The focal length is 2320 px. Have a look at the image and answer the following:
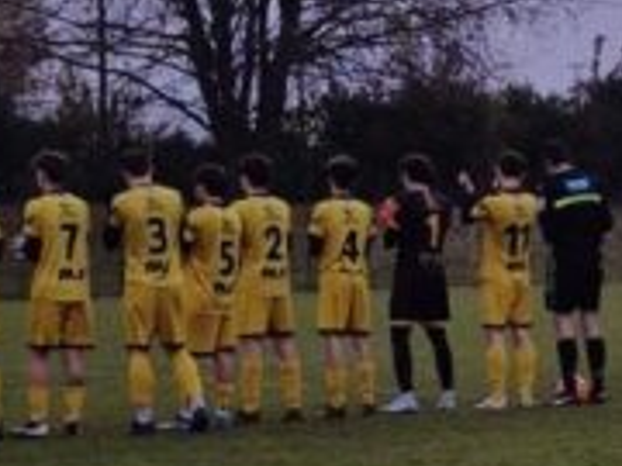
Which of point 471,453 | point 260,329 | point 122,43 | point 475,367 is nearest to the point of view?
point 471,453

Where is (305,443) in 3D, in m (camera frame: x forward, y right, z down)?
(16.55, -0.03, 1.49)

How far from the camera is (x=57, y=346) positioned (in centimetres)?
1718

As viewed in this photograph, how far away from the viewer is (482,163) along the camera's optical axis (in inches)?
2162

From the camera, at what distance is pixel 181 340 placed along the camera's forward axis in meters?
17.7

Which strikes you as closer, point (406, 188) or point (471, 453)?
point (471, 453)

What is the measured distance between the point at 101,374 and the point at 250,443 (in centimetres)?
786

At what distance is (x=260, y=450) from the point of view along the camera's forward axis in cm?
1613

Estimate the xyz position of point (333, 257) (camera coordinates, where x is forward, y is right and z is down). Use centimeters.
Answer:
(1845, 18, 19)

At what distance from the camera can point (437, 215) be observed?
1894 centimetres

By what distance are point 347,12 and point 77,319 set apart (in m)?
32.6

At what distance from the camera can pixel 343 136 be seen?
5267 cm

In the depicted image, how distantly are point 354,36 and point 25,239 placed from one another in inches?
1287

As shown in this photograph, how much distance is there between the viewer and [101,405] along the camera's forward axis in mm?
20468

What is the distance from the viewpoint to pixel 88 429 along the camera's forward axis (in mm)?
18125

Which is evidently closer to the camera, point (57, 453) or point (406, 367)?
point (57, 453)

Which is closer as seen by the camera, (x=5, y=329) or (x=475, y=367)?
(x=475, y=367)

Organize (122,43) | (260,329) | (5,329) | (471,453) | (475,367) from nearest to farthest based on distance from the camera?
(471,453) < (260,329) < (475,367) < (5,329) < (122,43)

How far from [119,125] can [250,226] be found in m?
34.2

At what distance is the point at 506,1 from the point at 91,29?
8.68 m

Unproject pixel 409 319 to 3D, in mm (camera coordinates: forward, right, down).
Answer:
(19021, 803, 707)

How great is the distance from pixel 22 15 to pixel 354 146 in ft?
27.2

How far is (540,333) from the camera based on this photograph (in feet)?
98.2
